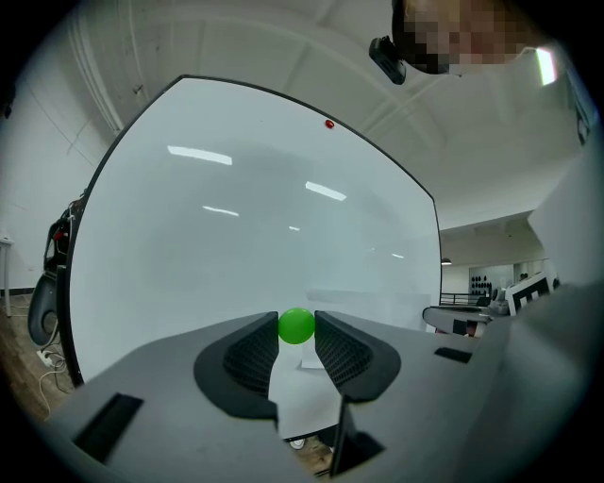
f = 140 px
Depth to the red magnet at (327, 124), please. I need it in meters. Approx. 0.333 meters
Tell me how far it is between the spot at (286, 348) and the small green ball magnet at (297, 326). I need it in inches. Approx. 5.9 inches
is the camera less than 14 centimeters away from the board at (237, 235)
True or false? False
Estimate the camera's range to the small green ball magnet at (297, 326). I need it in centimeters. Approx. 10.8 centimeters
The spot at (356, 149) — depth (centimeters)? Approx. 36.4 centimeters
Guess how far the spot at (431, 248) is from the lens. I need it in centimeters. Approx. 48.2 centimeters
